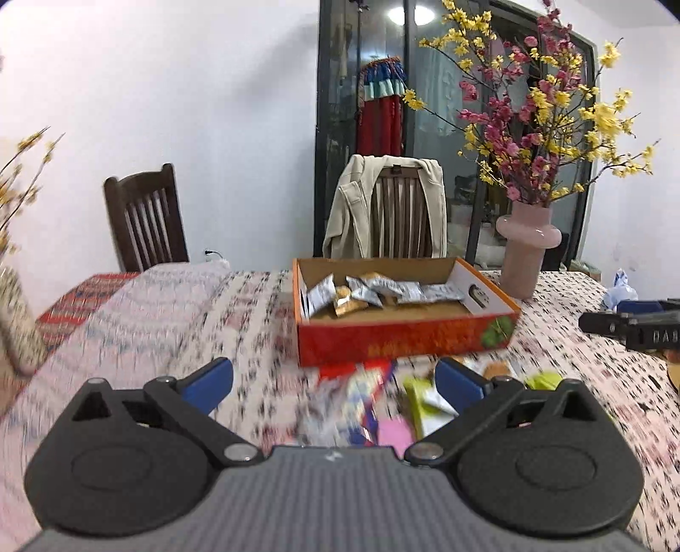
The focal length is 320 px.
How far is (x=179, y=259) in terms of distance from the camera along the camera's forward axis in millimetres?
1091

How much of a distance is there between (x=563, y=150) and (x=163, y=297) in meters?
0.802

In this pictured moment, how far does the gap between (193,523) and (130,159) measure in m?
1.034

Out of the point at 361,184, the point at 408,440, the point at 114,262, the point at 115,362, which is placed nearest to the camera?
the point at 408,440

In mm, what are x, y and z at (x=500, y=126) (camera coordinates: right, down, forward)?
(302, -286, 477)

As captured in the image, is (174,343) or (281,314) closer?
(174,343)

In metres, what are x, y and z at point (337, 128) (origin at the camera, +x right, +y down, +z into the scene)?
(0.009, -0.923, 1.756)

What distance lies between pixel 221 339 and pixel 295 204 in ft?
4.936

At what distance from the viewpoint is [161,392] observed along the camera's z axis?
0.260 ft

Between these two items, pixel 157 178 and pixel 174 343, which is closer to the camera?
pixel 174 343

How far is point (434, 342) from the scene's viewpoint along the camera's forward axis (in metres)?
0.398

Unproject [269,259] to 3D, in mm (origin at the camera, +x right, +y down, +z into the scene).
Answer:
(-407, -138, 1933)

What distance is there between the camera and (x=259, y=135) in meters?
1.634

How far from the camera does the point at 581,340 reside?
437 millimetres

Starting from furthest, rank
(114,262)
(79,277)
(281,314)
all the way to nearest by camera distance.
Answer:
(114,262), (79,277), (281,314)

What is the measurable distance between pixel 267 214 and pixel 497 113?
153.2 centimetres

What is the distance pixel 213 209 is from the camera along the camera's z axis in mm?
1609

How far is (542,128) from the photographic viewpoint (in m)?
0.462

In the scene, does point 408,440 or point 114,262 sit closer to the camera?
point 408,440

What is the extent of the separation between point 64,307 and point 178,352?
1.125ft

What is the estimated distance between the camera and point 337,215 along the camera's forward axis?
1266mm

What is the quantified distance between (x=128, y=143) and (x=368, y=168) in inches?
34.80

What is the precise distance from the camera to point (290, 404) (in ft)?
1.098
